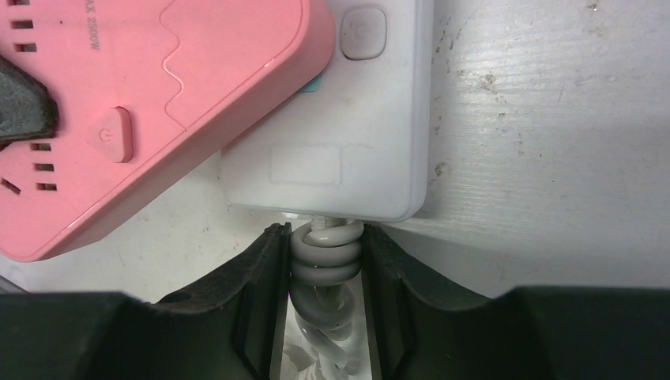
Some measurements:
1. Point (275,82) vs point (155,264), which is nearer the lens?
point (275,82)
2. whether point (340,302) is farther from the viewer than point (392,143)
Reply YES or NO.
YES
3. Depth of point (320,183) from the viewer, in cm? Roughly is fine. Digits only.
12
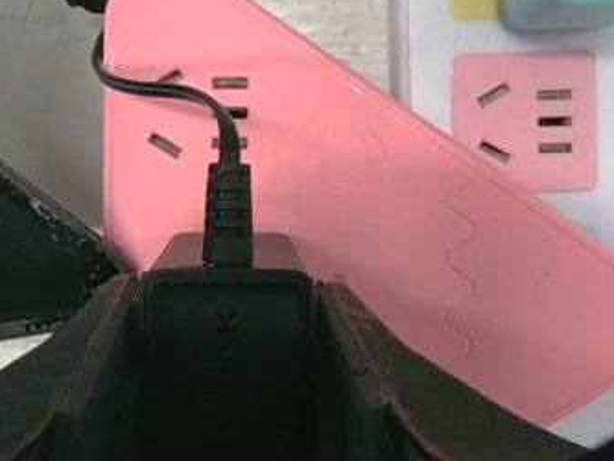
4. whether point (170,382) is farther from the viewer than point (257,242)
Reply YES or NO.
NO
5. Depth of point (605,30) from the viewer, in cm? Roughly is fine. Digits only.
19
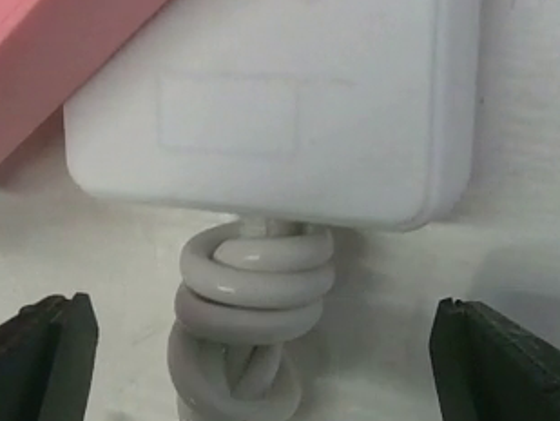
6. whether point (171,109) is farther from the viewer than point (19,225)
Reply YES or NO.
NO
7. Depth of point (522,394) from the viewer, in cm? Roughly is fine. Digits only.
10
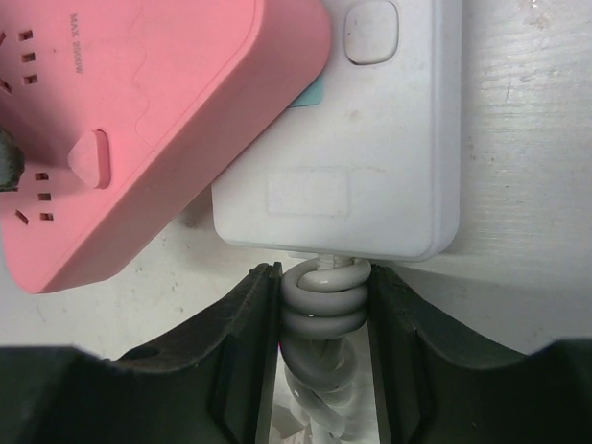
8. whether point (335,394) is farther from the viewer than point (222,270)
Reply YES or NO.
NO
9. Depth of point (253,412) from the viewer, in cm? Roughly is fine. Digits only.
10
